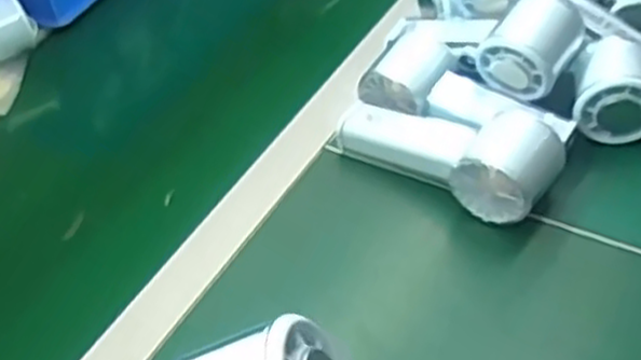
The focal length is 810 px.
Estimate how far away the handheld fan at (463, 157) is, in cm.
56.7
